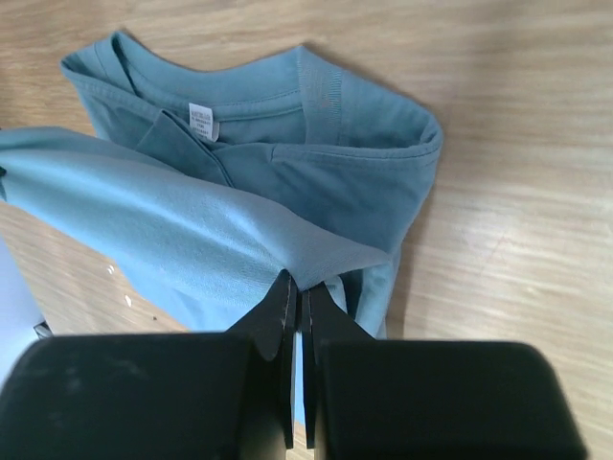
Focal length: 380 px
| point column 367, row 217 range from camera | 191 millimetres |
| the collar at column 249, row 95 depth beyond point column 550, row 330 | 28 millimetres |
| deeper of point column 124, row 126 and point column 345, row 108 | point column 124, row 126 |
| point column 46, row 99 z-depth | 341 millimetres |
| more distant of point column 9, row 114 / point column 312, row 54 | point column 9, row 114 |
